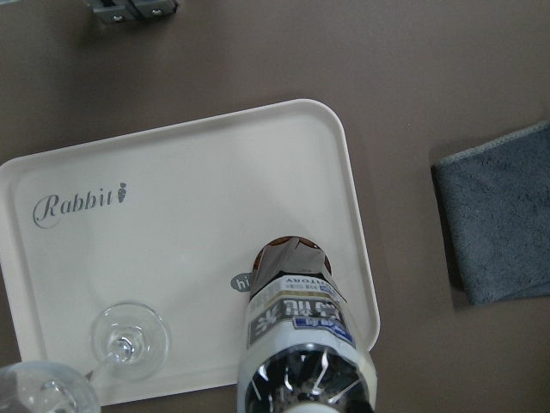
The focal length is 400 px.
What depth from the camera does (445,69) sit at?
0.324m

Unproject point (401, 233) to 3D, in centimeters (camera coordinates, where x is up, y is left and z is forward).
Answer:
(-2.4, -10.4, 32.9)

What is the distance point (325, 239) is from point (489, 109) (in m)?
0.171

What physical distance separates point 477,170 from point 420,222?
0.194ft

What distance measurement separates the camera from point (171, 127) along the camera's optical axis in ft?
1.089

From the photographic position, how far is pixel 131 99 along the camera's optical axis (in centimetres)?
33.6

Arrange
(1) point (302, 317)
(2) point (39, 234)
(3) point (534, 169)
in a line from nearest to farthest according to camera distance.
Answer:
(1) point (302, 317) → (3) point (534, 169) → (2) point (39, 234)

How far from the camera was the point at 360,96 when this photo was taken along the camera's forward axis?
1.077ft

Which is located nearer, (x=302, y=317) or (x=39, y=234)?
(x=302, y=317)

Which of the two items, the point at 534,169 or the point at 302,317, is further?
the point at 534,169

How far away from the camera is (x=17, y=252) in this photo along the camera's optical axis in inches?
13.42

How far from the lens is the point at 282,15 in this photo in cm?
32.9

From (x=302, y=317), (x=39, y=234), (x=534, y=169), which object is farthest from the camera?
(x=39, y=234)

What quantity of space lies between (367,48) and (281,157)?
11.3 cm

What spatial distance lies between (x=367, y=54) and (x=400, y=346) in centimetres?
24.3

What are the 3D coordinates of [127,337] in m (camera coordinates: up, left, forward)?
(-0.113, 0.126, 0.338)

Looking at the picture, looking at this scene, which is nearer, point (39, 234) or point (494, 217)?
point (494, 217)

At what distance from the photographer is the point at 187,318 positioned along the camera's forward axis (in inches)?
13.30

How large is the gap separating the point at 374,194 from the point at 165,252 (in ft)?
0.598

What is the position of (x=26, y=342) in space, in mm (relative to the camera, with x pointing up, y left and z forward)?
(-118, 214, 339)

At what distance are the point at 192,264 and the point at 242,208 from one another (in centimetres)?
6.4

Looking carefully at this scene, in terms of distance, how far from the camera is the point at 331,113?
1.064 ft

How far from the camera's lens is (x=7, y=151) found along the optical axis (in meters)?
0.342
